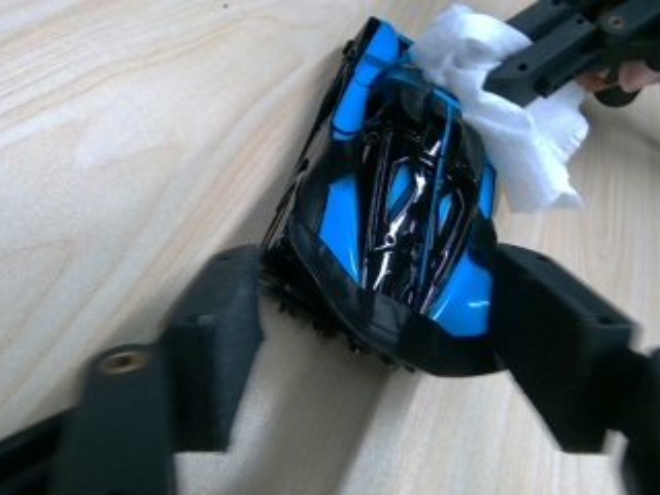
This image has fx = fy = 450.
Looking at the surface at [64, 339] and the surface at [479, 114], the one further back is the surface at [479, 114].
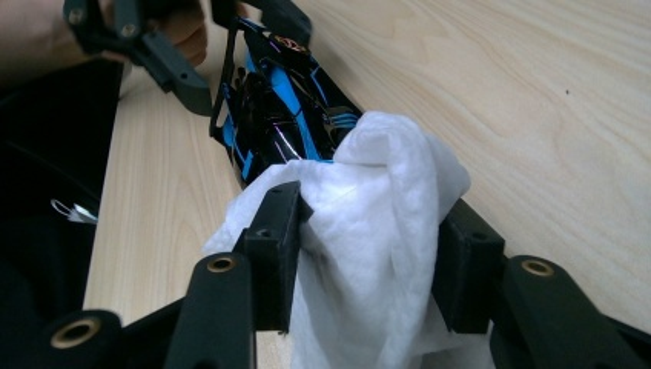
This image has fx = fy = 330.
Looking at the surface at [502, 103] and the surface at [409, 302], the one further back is the surface at [502, 103].
